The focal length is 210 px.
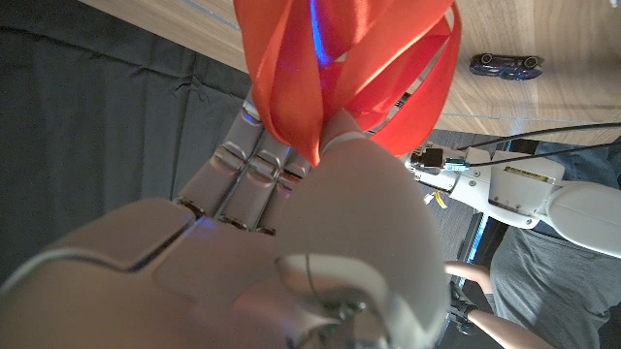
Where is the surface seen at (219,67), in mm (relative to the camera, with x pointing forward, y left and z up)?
(675, 271, 326)

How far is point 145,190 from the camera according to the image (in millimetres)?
680

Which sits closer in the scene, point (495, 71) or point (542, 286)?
point (495, 71)

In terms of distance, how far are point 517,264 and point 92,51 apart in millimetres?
1562

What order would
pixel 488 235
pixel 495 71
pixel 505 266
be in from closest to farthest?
pixel 495 71 < pixel 505 266 < pixel 488 235

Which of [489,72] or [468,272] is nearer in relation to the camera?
[489,72]

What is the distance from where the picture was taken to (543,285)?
802 mm

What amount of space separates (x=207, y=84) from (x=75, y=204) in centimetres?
47.5

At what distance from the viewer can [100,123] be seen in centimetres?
56.6

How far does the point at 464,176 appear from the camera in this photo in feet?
1.064

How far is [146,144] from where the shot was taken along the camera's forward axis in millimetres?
640

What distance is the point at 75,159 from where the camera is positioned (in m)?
0.562

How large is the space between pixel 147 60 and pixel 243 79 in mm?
262

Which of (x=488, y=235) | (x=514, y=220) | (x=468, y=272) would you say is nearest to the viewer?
(x=514, y=220)

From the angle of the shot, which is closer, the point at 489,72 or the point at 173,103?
the point at 489,72

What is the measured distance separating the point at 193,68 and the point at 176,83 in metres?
0.066

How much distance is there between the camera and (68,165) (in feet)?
1.832

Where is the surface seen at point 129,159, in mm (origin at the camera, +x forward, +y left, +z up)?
(630, 517, 55)

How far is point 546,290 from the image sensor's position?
0.794 metres

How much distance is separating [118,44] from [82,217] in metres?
0.452

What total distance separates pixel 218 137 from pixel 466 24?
0.714 meters

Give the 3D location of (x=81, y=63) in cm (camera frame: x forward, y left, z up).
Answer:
(50.6, 52.7, 25.3)

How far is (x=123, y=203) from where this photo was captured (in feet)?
2.155
